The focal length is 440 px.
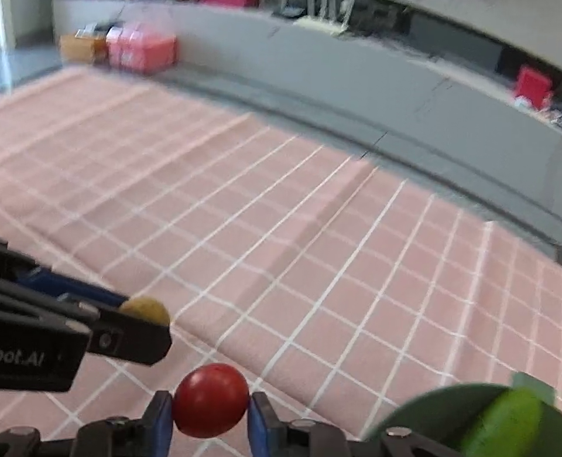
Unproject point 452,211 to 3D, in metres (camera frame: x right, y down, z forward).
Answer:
(0.202, -0.025, 0.490)

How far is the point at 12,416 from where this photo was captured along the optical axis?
221 millimetres

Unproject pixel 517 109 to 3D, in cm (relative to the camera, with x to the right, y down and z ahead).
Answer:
(83.4, -43.7, 133.9)

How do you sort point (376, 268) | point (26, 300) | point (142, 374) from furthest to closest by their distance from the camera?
point (376, 268), point (142, 374), point (26, 300)

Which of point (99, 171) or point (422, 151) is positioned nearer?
point (99, 171)

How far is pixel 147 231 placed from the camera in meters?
0.378

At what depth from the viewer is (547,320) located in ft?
1.232

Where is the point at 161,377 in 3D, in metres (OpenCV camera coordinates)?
(-0.077, 0.096, 0.266)

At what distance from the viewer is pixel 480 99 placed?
140.0 centimetres

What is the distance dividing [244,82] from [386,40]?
63.7cm

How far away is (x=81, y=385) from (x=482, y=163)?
1.577 m

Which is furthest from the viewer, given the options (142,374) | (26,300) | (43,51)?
(43,51)

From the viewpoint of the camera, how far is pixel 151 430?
0.321ft

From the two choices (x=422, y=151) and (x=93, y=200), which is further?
(x=422, y=151)

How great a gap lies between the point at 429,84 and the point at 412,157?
0.281 metres

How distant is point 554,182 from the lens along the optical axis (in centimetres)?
137.5

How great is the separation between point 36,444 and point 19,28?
295.5cm

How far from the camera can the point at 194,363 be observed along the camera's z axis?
0.280 m

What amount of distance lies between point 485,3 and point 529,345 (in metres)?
1.561

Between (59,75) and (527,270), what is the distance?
77.2 centimetres

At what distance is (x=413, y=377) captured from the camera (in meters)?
0.300

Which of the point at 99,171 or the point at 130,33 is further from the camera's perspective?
the point at 130,33

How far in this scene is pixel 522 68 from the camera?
1480 mm
